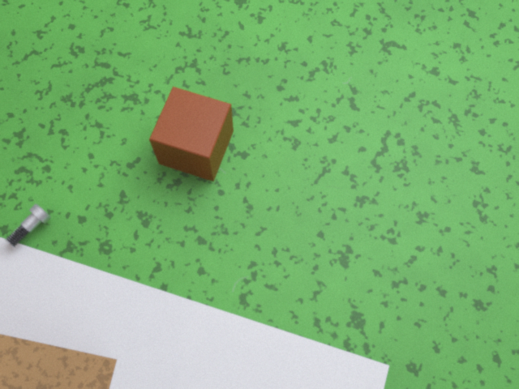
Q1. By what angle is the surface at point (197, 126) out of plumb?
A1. approx. 90°

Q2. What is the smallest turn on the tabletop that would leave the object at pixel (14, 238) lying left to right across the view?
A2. approx. 50°

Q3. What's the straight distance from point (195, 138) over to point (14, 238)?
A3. approx. 12 cm

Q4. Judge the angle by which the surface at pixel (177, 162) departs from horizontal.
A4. approx. 90°

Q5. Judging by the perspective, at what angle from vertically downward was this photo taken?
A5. approx. 20°

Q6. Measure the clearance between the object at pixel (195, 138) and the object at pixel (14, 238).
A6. approx. 7 cm

